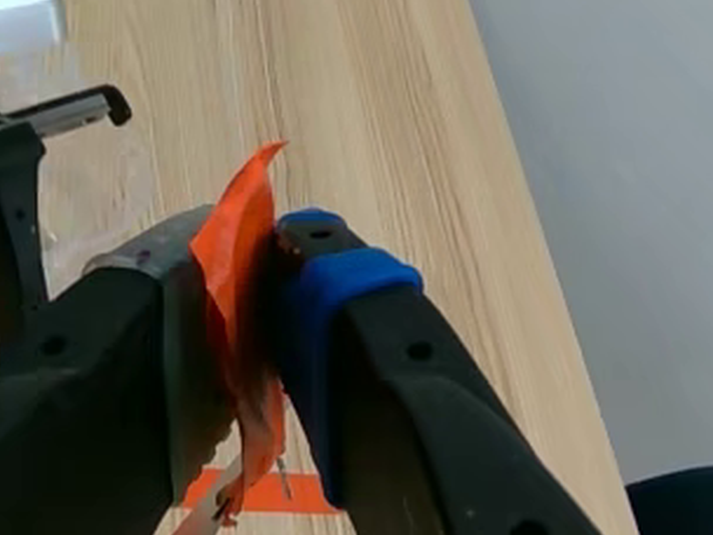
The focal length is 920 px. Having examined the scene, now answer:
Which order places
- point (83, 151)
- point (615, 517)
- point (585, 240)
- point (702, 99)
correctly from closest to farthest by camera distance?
point (83, 151) < point (615, 517) < point (702, 99) < point (585, 240)

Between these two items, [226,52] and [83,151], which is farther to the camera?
[226,52]

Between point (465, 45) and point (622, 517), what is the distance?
0.401m

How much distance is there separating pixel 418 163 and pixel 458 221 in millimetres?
51

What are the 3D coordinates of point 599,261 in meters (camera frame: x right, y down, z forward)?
(0.293, -0.008, 1.111)

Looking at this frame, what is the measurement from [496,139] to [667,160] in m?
0.362

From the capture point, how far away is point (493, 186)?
2.246 feet

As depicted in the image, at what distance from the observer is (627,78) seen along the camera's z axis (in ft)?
3.138

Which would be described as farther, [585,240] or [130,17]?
[585,240]

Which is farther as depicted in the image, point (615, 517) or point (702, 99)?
point (702, 99)

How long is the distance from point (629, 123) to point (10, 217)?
83.1 centimetres

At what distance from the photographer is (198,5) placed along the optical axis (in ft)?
2.004

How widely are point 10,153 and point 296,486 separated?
0.823ft

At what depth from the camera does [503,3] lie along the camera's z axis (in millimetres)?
958

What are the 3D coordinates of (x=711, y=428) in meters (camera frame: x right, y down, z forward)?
(0.462, 0.208, 1.203)

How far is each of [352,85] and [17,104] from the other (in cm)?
24.9

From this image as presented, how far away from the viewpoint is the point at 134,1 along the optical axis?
1.905ft

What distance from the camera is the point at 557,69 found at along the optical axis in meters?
0.980

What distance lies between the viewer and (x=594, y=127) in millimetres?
1005

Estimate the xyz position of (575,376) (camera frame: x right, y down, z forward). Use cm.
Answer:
(14.7, 7.2, 61.9)

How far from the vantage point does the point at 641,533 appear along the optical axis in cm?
59.9

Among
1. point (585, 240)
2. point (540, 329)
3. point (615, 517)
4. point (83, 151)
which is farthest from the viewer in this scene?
point (585, 240)

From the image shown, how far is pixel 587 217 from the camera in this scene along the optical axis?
3.539 feet
